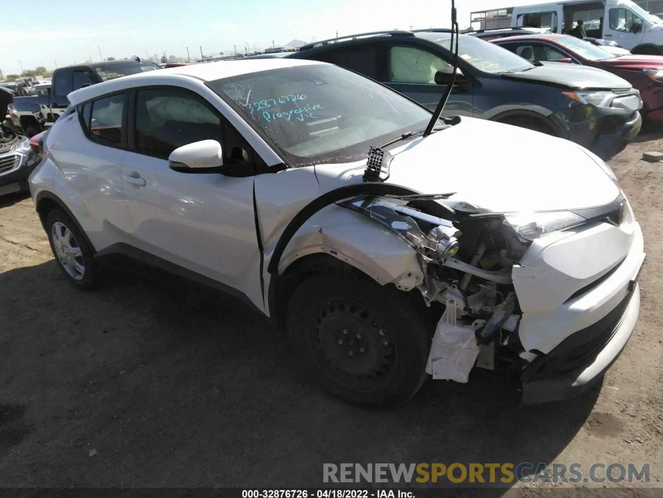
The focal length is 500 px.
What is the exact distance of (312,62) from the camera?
3.72m

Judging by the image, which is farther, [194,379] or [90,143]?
[90,143]

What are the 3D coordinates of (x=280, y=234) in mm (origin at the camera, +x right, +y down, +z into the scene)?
(-271, -75, 2666)

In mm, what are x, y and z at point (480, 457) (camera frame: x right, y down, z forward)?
(705, 987, 2374)

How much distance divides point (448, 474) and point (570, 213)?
1.33 metres

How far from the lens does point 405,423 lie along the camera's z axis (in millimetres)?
2611

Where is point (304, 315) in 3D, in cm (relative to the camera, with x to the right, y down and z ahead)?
(-14, 35, 267)

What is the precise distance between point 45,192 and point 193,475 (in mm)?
3026

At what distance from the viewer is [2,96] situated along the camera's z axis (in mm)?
7858

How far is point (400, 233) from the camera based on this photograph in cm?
220

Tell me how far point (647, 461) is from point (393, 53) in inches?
207

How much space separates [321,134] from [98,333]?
2.31 metres

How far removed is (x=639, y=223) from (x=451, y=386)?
3.07 meters

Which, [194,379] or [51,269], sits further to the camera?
[51,269]

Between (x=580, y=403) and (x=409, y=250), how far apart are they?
4.43 ft

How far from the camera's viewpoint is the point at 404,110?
11.7 feet

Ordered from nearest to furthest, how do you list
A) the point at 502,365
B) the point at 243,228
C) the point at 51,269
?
the point at 502,365 < the point at 243,228 < the point at 51,269

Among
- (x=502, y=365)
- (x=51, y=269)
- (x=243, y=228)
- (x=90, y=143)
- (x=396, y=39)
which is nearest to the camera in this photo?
(x=502, y=365)

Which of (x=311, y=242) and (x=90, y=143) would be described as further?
(x=90, y=143)

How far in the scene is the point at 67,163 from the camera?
404 cm

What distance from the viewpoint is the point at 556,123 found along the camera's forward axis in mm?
5492

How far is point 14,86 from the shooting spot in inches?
719

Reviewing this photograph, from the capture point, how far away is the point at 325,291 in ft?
8.26
